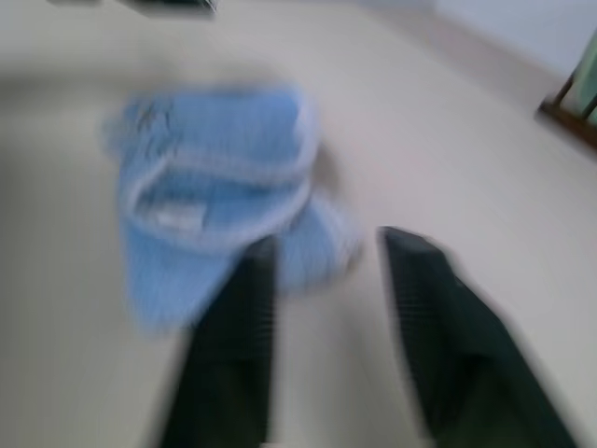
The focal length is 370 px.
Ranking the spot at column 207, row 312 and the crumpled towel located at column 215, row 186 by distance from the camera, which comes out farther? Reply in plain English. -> Of the two, the spot at column 207, row 312 and the crumpled towel located at column 215, row 186, the farther is the crumpled towel located at column 215, row 186.
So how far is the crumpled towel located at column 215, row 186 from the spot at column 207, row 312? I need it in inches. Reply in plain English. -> The vector from the crumpled towel located at column 215, row 186 to the spot at column 207, row 312 has a length of 5.9in.
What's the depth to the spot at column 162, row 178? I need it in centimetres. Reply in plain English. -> Along the camera's viewing axis, the spot at column 162, row 178 is 20.3cm out.
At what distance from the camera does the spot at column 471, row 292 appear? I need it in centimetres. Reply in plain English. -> Measured from the camera, the spot at column 471, row 292 is 7.0cm away.
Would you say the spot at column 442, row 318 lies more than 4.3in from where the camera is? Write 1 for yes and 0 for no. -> 0
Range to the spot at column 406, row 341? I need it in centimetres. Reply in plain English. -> The range from the camera to the spot at column 406, row 341 is 8.0cm.
